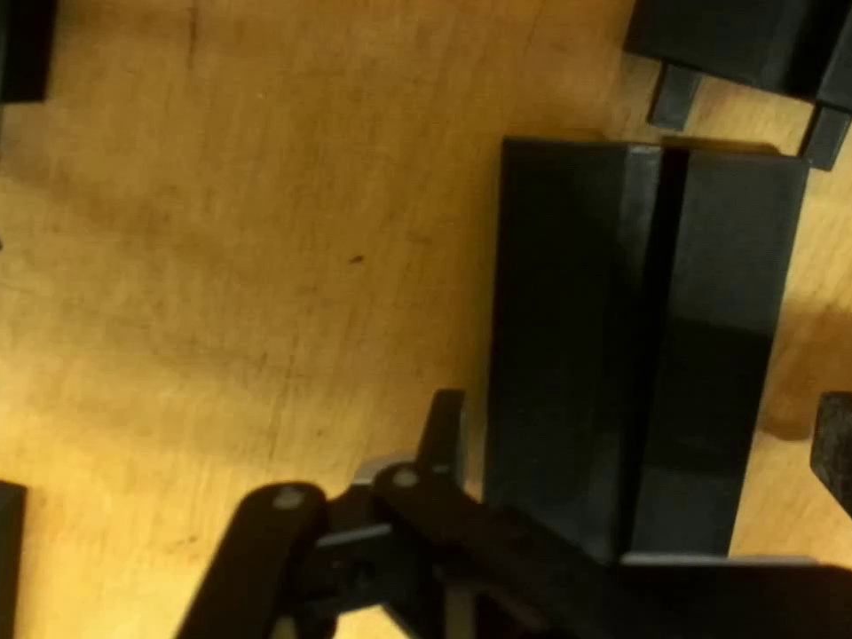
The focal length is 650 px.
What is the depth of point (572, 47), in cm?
13.8
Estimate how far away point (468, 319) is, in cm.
15.7
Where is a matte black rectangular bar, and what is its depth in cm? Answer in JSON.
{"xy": [744, 193], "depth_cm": 13.6}
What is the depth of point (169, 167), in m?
0.143
